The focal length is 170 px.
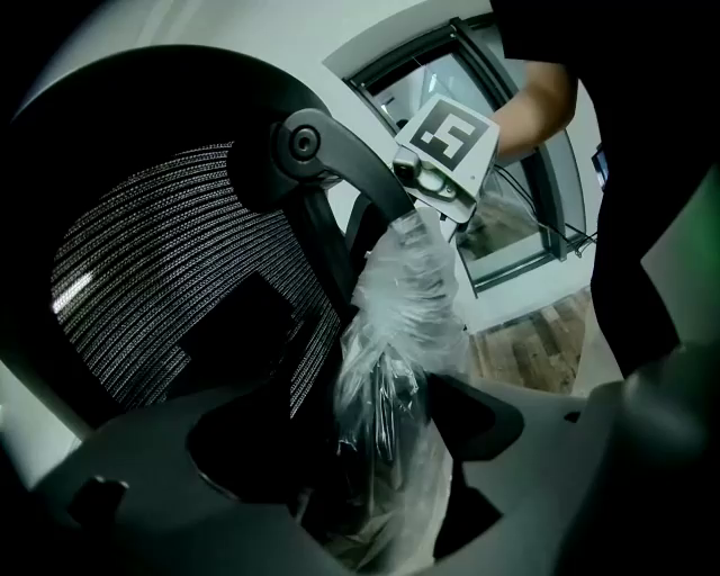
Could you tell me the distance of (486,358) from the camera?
2.854ft

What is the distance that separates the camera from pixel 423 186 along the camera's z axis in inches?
6.11

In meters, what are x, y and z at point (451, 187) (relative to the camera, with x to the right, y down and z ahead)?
(0.092, -0.102, 0.144)

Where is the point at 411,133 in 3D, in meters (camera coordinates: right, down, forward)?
(0.052, -0.160, 0.135)

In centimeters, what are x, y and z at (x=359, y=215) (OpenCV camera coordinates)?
(-0.1, -8.9, 19.7)

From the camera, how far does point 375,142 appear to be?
2.005 feet

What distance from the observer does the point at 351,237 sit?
208 millimetres

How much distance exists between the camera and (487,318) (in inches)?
40.17

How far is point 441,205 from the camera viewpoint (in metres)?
0.16

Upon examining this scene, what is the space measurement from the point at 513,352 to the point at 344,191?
132.1 cm

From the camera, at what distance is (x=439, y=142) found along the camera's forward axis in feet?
0.41

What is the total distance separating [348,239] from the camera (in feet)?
0.70

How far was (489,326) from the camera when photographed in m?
0.98
